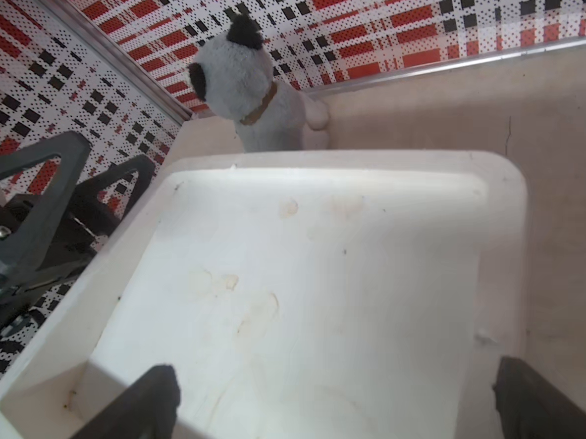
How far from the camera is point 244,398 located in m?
0.179

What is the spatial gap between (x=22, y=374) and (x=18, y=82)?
0.661 m

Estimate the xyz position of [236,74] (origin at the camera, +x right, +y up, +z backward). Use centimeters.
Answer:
(-7.4, 18.6, -46.1)

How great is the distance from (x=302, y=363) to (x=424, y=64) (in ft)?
1.883

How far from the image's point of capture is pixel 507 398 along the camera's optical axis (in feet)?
0.282

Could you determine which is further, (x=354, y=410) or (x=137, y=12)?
(x=137, y=12)

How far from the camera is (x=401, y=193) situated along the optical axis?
0.585 feet

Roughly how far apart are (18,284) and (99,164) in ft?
2.157

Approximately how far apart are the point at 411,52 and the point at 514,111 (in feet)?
0.747

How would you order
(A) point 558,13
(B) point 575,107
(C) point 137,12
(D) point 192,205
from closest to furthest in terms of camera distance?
(D) point 192,205 → (B) point 575,107 → (A) point 558,13 → (C) point 137,12

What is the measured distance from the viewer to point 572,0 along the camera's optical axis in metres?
0.407

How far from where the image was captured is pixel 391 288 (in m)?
0.163

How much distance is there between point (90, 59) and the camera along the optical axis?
0.776 metres

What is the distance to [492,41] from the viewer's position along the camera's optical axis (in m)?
0.495

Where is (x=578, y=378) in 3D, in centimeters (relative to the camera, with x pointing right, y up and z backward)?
(25.7, -13.4, -27.5)

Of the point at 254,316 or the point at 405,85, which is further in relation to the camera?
the point at 405,85

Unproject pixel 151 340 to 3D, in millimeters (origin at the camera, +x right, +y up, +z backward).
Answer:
(-89, -72, -231)

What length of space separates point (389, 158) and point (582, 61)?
42.7 cm

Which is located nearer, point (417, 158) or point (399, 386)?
point (399, 386)

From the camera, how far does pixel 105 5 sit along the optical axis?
2.272 ft

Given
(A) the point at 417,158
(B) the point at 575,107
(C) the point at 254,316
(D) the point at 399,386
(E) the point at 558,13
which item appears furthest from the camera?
(E) the point at 558,13

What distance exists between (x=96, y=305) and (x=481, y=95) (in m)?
0.512

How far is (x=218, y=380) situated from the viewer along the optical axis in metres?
0.192
